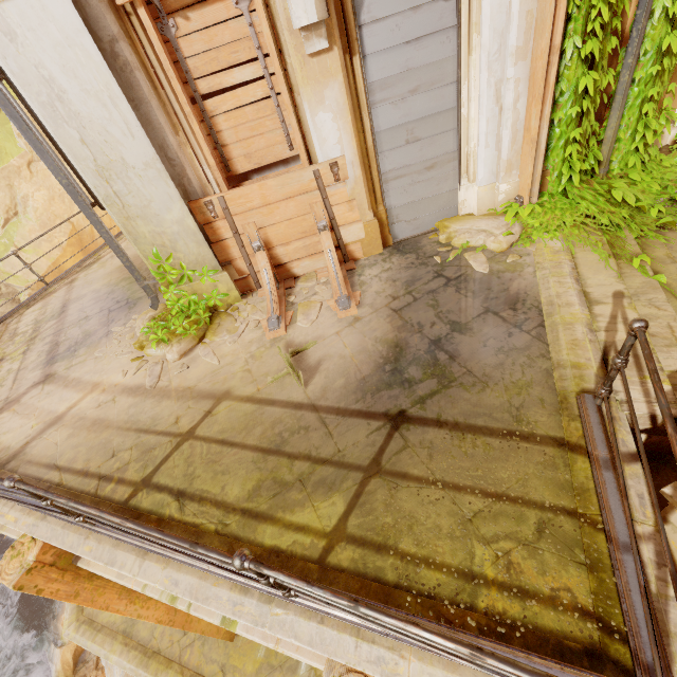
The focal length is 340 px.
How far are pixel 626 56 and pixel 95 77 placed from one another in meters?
6.68

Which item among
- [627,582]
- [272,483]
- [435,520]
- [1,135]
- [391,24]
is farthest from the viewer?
[1,135]

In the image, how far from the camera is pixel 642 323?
2.20m

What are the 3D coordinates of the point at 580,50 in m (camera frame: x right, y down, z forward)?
(2.88, -3.44, 4.04)

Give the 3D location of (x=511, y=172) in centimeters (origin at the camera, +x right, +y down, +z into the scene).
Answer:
(255, -244, 498)

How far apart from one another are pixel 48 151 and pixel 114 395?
313 cm

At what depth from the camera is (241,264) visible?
5414 mm

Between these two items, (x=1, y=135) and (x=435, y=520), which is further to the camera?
(x=1, y=135)

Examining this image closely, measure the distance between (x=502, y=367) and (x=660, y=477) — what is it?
4.98 ft

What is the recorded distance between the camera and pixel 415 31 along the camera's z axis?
4.02m

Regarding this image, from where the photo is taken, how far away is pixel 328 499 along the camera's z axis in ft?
9.64

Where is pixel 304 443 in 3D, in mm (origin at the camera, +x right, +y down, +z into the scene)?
(-345, 1056, 3396)

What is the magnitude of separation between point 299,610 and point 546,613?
1602 millimetres

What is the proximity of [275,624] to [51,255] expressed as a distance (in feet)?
102

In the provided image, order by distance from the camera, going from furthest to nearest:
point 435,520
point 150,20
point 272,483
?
point 150,20 → point 272,483 → point 435,520

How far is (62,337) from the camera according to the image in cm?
626

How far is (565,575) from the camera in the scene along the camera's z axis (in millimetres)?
2207

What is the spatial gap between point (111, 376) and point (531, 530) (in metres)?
5.48

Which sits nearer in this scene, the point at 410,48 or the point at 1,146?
the point at 410,48

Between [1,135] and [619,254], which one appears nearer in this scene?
[619,254]

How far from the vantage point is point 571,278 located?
4.05 metres

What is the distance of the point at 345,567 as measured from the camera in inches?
100

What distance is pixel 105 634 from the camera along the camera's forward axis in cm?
757
